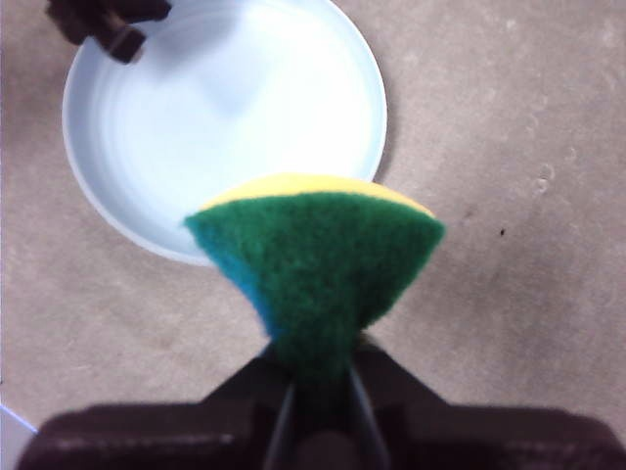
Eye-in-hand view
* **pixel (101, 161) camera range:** 28.5 cm.
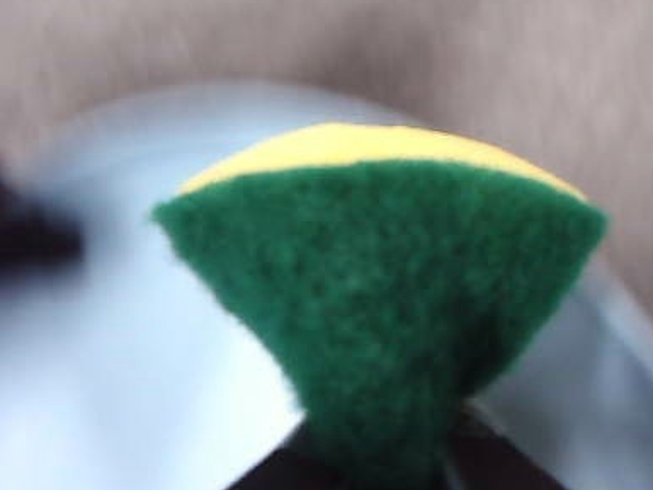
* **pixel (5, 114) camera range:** 36.9 cm.
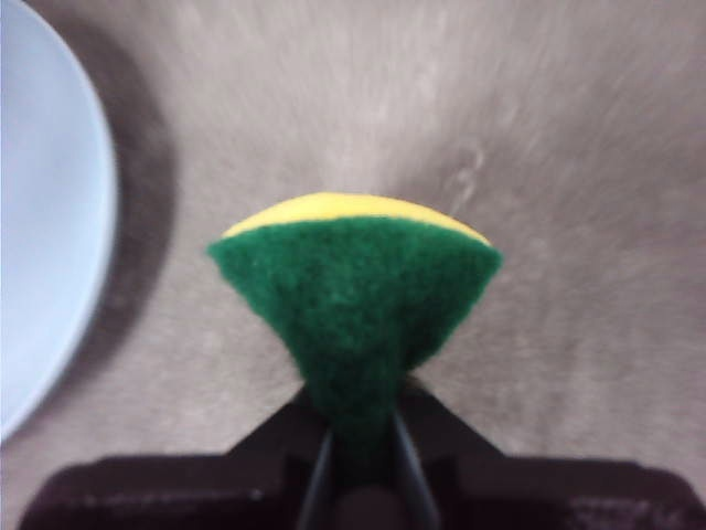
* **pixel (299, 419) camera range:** 9.2 cm.
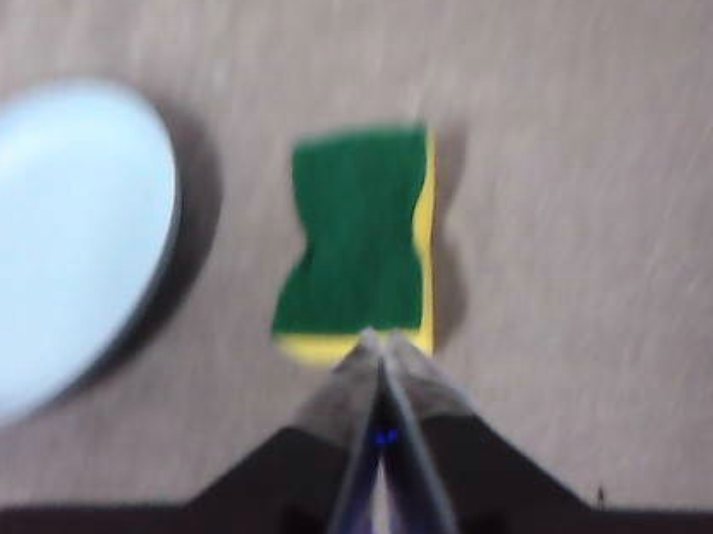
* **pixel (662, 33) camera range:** 34.1 cm.
